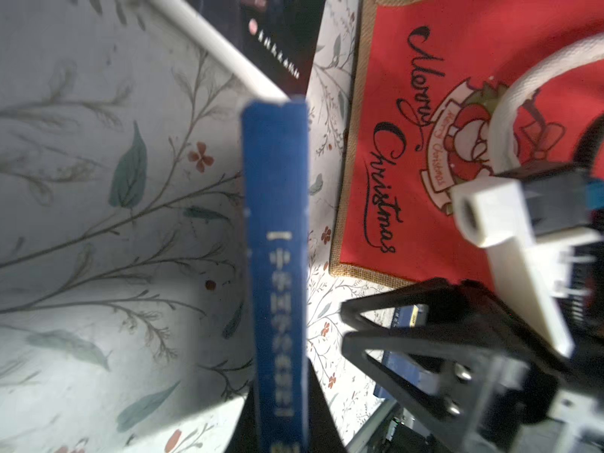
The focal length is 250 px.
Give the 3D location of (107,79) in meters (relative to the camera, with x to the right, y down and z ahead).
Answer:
(-0.078, -0.055, 0.095)

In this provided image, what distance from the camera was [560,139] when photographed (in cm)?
19.2

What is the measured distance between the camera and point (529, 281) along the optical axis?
0.452 ft

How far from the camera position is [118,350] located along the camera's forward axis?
0.364 ft

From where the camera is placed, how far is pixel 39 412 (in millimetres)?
91

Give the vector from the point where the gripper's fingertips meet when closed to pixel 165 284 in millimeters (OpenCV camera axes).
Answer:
(-62, -22, 30)

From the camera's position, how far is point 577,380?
11.4 centimetres

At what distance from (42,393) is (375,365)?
15.4 centimetres

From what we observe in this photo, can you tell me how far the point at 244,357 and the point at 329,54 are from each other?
233 millimetres

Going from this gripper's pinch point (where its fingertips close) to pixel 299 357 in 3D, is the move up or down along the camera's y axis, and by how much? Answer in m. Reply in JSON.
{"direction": "up", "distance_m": 0.024}

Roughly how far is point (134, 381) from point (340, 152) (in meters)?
0.223

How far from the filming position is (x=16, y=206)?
79 millimetres

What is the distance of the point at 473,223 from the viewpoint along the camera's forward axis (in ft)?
0.453

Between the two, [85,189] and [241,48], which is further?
[241,48]

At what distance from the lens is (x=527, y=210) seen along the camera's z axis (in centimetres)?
12.5

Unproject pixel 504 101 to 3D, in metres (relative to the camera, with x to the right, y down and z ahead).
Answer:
(0.145, -0.085, 0.195)

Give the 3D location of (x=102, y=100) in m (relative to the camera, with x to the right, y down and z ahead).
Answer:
(-0.079, -0.047, 0.095)

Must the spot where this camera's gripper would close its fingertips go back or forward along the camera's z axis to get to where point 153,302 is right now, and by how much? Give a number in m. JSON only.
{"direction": "forward", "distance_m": 0.026}

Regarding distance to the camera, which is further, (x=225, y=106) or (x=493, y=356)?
(x=225, y=106)

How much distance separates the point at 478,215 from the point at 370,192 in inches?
4.51

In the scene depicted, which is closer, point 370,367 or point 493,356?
point 493,356

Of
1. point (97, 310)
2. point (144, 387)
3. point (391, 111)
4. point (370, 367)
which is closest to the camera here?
point (97, 310)

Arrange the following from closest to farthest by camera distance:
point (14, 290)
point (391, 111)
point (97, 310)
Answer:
point (14, 290), point (97, 310), point (391, 111)

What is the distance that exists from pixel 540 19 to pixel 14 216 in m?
0.320

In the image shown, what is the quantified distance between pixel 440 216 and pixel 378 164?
0.219 feet

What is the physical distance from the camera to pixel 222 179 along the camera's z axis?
14.5cm

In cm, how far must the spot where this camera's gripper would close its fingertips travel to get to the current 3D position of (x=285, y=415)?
4.0
